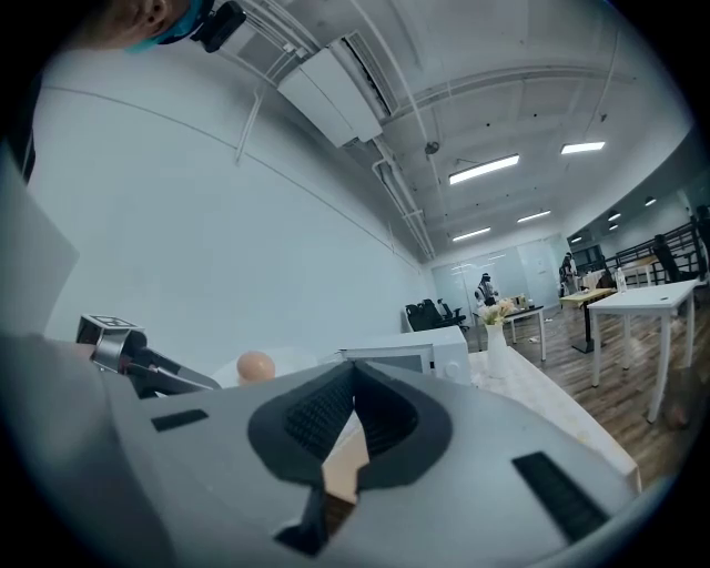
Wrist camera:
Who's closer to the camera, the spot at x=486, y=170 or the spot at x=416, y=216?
The spot at x=486, y=170

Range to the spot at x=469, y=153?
2.30 metres

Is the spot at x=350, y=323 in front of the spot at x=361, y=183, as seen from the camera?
Yes

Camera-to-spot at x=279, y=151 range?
1.04 metres

